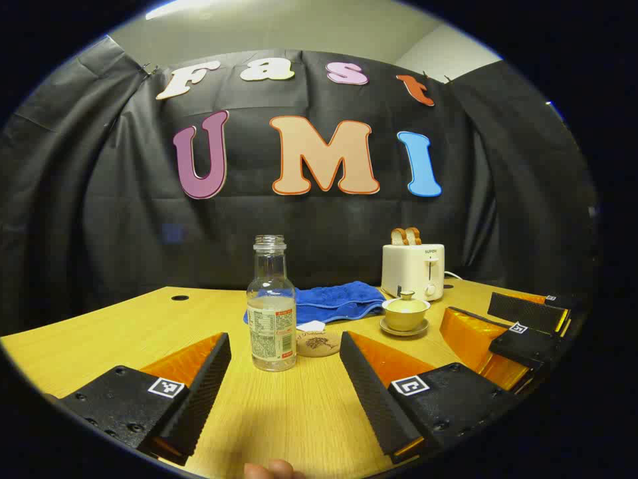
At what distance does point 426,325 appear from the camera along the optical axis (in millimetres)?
325

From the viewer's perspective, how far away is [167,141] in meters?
0.574

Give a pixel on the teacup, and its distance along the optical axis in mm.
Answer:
[405,315], 319 mm

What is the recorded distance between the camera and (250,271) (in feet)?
2.173

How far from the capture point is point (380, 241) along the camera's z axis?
2.258 ft

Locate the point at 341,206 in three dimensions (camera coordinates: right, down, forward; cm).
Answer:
(7.4, -11.7, 66.3)

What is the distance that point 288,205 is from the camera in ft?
2.119

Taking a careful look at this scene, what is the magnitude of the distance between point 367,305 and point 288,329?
0.269 metres

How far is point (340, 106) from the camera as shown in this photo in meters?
0.642

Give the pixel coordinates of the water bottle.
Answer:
(272,307)

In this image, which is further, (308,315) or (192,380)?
(308,315)

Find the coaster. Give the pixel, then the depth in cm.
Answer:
[319, 343], 31.5 cm

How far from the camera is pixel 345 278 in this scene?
2.249 feet

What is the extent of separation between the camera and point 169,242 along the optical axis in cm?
60.8

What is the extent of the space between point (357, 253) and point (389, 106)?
2.221 feet

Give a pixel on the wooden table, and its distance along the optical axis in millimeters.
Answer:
(125, 339), 222 millimeters

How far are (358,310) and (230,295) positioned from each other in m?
0.395

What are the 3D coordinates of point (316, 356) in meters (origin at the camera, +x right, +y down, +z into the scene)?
(0.003, 0.200, 0.279)

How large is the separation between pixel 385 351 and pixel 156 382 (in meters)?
0.126

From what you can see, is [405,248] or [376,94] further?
[376,94]
